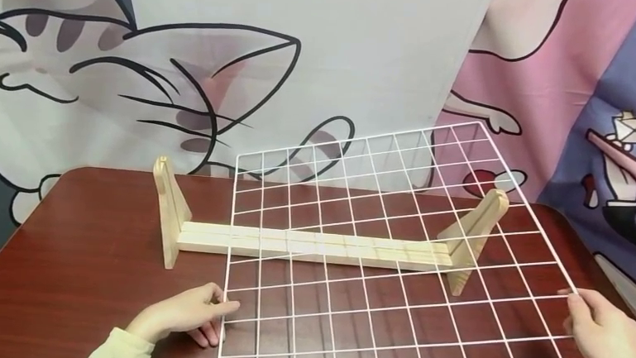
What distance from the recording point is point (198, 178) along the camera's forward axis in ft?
2.535

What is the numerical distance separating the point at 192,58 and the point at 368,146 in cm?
35.1

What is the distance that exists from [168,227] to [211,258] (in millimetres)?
98

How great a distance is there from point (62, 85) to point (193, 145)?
236 millimetres

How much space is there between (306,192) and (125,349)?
0.470m

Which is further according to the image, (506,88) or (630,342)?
(506,88)

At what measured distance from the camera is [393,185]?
2.682 feet

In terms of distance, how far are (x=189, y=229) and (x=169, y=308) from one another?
206mm

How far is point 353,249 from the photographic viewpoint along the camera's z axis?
626mm

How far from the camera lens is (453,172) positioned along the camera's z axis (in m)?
0.796

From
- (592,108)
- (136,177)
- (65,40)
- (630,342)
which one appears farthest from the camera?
(136,177)

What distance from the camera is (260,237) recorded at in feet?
1.986

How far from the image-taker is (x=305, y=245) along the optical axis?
0.629 meters

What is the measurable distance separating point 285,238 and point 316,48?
0.338m

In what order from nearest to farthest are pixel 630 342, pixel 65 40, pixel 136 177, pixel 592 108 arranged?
pixel 630 342 → pixel 65 40 → pixel 592 108 → pixel 136 177

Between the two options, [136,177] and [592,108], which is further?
[136,177]

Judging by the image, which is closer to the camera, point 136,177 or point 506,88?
point 506,88

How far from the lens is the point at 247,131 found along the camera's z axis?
708mm

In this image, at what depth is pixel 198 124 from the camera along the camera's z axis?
26.96 inches

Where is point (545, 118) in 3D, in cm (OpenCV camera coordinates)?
(37.7, -11.1, 67.6)

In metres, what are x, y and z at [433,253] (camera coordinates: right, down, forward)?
(0.185, 0.134, 0.637)

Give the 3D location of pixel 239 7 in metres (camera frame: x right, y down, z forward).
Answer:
(-0.112, -0.270, 0.543)

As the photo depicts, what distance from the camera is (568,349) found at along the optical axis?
1.609 feet
